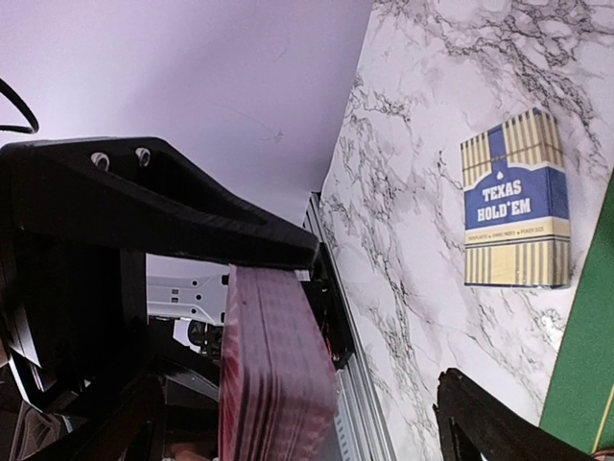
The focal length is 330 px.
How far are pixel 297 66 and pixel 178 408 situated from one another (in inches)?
18.51

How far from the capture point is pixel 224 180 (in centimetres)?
57.9

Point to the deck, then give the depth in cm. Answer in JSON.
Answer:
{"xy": [278, 375], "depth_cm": 4.4}

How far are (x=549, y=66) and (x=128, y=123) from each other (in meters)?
0.55

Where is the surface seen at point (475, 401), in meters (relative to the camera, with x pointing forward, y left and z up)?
(0.070, -0.046, -0.046)

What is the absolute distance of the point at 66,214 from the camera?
0.211ft

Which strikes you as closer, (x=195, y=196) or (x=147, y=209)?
(x=147, y=209)

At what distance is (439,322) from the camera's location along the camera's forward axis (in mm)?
226

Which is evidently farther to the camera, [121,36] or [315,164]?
[315,164]

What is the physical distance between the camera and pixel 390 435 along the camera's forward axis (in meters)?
0.26

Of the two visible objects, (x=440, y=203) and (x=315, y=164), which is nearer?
(x=440, y=203)

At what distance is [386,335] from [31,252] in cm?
29.8

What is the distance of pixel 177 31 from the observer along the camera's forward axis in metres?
0.40

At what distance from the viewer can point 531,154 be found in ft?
0.44

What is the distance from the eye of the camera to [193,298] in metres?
0.38

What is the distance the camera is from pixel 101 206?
0.07 metres

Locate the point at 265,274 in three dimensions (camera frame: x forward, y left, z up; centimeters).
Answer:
(7.5, 0.8, -1.1)

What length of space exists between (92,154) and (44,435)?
3.71 meters
